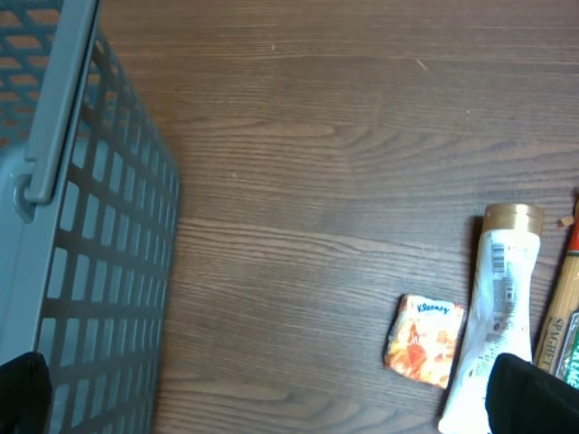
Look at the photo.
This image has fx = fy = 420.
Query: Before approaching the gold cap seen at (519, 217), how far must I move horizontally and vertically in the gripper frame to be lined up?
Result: To center the gold cap seen at (519, 217) on the tool axis, the gripper moves 22.7 centimeters to the right and 7.6 centimeters down.
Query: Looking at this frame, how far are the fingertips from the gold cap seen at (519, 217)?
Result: The gap between the jaw tips and the gold cap seen at (519, 217) is about 35.3 centimeters.
